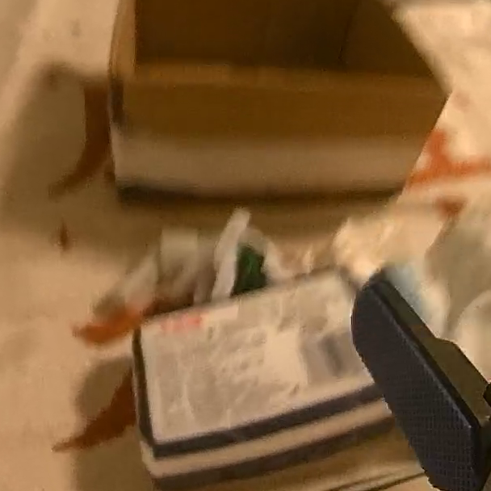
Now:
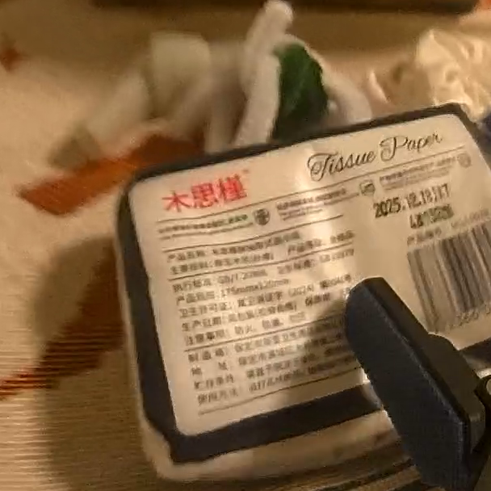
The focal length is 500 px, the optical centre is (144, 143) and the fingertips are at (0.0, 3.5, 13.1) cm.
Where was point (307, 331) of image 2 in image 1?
[248, 402]
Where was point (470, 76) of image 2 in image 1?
[374, 251]
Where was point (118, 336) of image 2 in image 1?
[135, 417]
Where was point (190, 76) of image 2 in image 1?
[184, 261]
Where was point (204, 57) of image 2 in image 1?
[194, 248]
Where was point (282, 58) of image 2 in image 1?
[238, 253]
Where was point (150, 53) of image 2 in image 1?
[160, 244]
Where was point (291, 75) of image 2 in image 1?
[243, 263]
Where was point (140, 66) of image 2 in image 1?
[153, 253]
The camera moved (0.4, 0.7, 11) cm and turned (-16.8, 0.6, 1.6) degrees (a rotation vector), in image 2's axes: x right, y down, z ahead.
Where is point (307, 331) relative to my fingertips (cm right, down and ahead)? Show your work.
In image 1: (248, 402)
Lens distortion: too large to triangulate
Estimated depth ≈ 9.6 cm
Right of the camera ≈ 3.4 cm
Down from the camera ≈ 4.0 cm
From the fingertips = (right, down, depth) − fingertips = (3.4, 4.0, 9.6) − (0.0, 3.5, 13.1) = (3.4, 0.5, -3.5) cm
Between the fingers? maybe
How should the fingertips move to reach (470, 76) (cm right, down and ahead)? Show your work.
In image 1: (374, 251)
Lens distortion: too large to triangulate
Estimated depth ≈ 17.2 cm
Right of the camera ≈ 13.4 cm
Down from the camera ≈ -2.8 cm
From the fingertips = (right, down, depth) − fingertips = (13.4, -2.8, 17.2) − (0.0, 3.5, 13.1) = (13.4, -6.3, 4.1) cm
Between the fingers? no
